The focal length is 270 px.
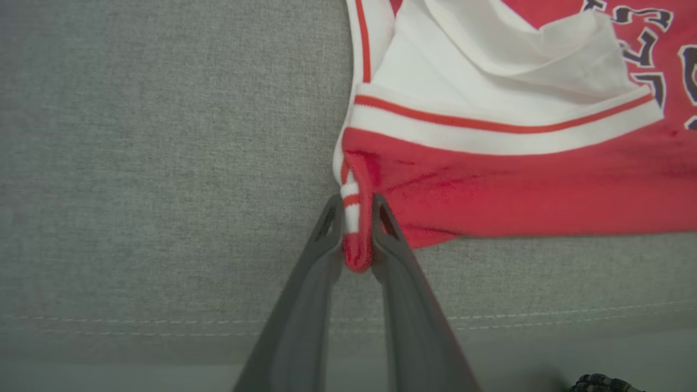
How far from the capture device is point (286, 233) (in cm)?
11.4

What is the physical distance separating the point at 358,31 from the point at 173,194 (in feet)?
0.37

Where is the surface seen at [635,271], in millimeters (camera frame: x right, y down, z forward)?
(156, 46, 135)

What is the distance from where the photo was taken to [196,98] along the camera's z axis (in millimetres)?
115

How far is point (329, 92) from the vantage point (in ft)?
0.40

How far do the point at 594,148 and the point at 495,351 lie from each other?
0.356ft

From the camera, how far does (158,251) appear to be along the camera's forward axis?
108 mm

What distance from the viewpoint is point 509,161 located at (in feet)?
0.38

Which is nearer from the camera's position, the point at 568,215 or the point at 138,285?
the point at 138,285

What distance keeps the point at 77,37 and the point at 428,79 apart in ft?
0.54

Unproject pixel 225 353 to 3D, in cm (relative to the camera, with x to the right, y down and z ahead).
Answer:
(-5.3, 7.2, 11.2)

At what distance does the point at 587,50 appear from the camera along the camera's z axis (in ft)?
0.39

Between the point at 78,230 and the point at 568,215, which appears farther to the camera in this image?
the point at 568,215

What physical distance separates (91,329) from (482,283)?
173 mm

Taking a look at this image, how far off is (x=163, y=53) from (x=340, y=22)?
0.08m

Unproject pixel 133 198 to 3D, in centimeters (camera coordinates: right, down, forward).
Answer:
(-9.0, 0.5, 10.8)

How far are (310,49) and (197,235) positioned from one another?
98 millimetres

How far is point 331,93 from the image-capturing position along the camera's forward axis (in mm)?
122

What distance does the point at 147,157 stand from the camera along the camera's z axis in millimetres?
110

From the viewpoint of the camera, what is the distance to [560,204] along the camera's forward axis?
127 millimetres
